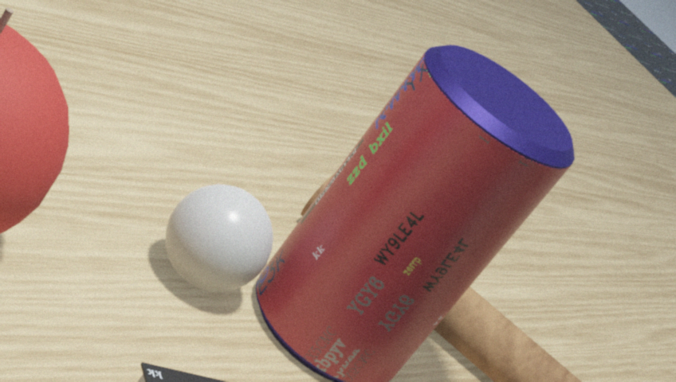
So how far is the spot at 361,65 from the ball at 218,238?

33.1cm.

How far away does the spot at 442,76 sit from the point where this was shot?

45.4cm.

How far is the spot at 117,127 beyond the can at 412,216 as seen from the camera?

9.3cm.

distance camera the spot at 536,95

49.5cm.

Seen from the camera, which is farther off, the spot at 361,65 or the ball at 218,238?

The spot at 361,65.

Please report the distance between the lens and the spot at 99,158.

52.6cm.

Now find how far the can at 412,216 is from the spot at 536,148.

4.9cm.

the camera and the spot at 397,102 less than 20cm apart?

No.

